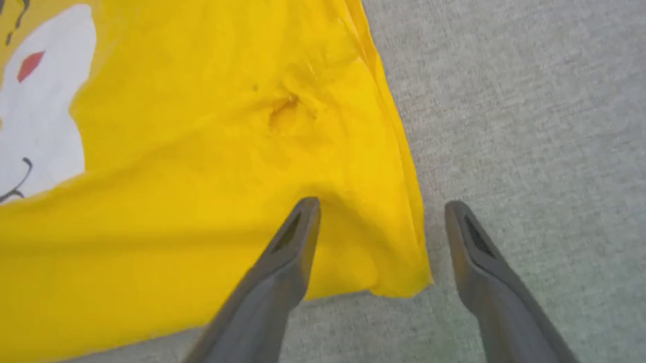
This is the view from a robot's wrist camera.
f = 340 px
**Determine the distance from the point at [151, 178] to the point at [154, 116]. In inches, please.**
approximately 1.2 in

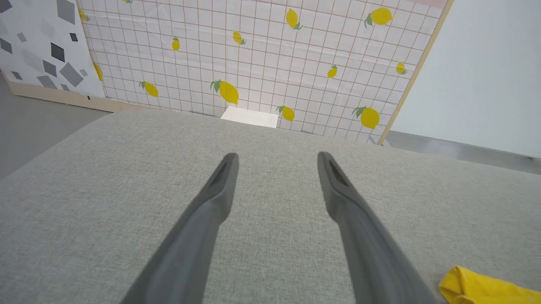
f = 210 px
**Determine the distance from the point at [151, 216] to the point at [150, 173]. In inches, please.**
approximately 2.6 in

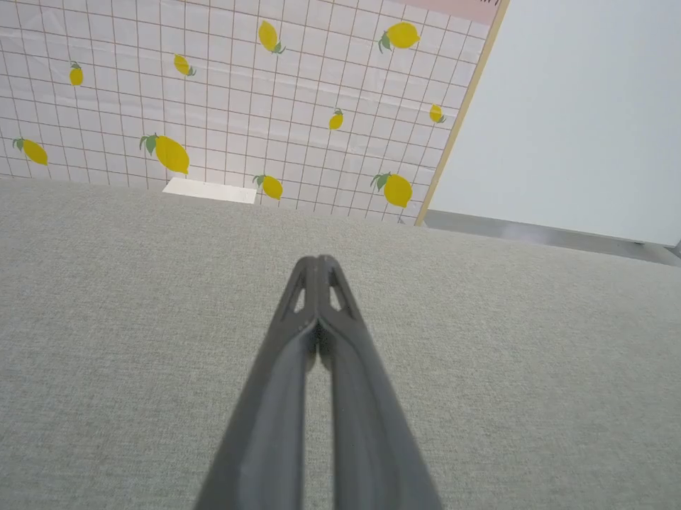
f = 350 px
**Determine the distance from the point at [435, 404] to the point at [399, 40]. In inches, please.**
approximately 30.4 in

